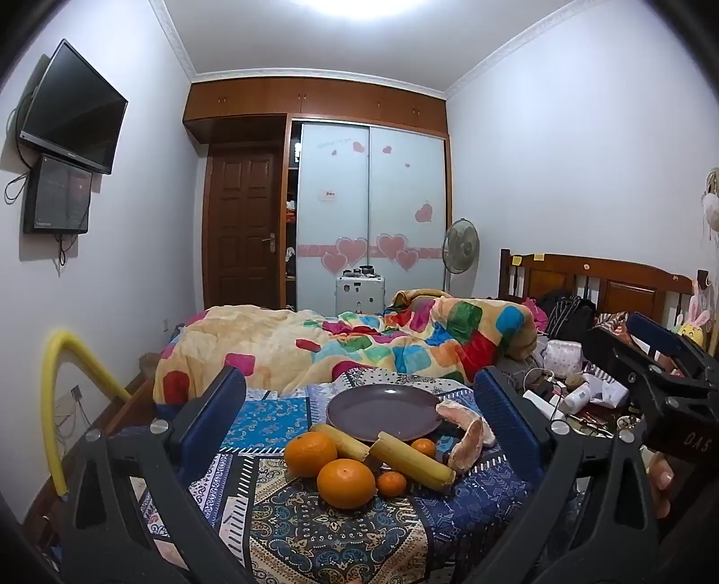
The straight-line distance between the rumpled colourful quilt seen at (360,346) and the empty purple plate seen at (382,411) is 46.2 centimetres.
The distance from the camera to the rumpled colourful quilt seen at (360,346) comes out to 90.2 centimetres.
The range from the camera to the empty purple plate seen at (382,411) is 44.2 centimetres.
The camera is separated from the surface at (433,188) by 242.4 centimetres.
